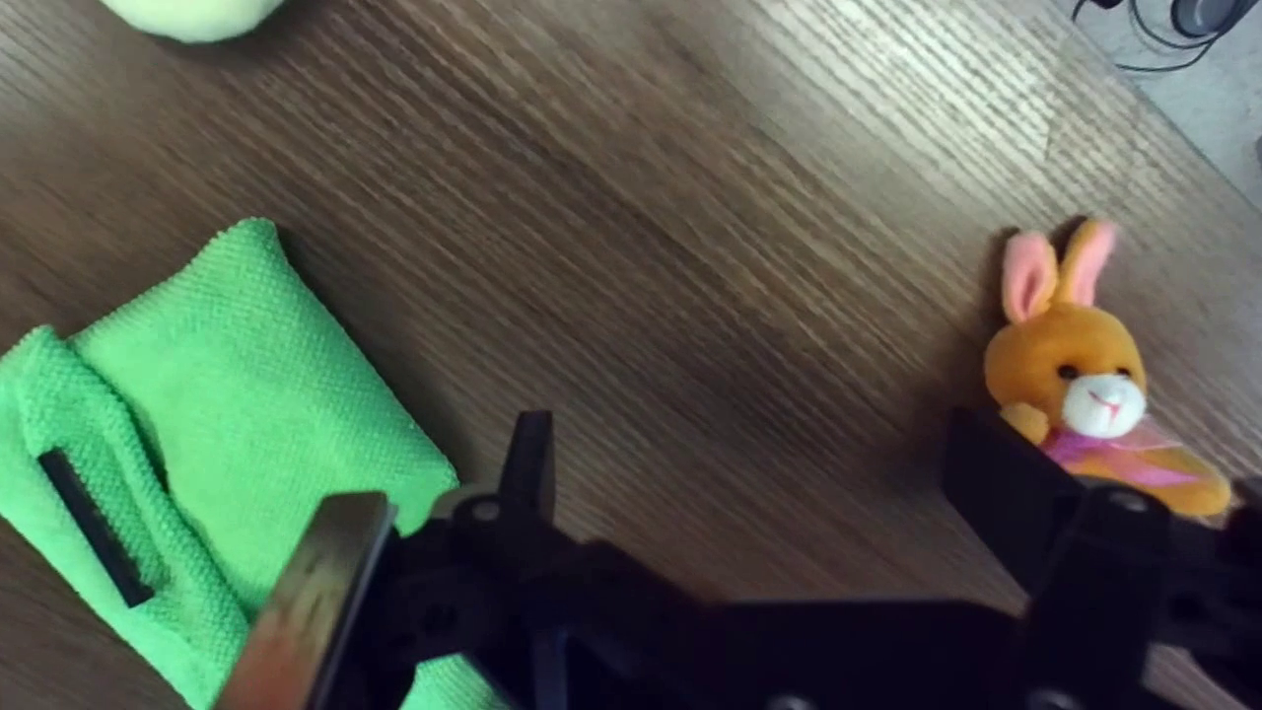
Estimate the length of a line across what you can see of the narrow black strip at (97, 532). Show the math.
Actual size: about 5.0 cm
Edges: (47, 452), (142, 602)
Size in pixels = sqrt((142 - 47)^2 + (602 - 452)^2) = 178 px
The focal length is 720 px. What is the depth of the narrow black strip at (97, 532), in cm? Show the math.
Depth = focal length * actual size / size in pixels = 720 * 5.0 / 178 = 20.2 cm
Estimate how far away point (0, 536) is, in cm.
23.2
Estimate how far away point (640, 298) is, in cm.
20.8
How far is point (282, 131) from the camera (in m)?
0.198
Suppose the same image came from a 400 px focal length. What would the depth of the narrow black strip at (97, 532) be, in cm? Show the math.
Depth = focal length * actual size / size in pixels = 400 * 5.0 / 178 = 11.2 cm
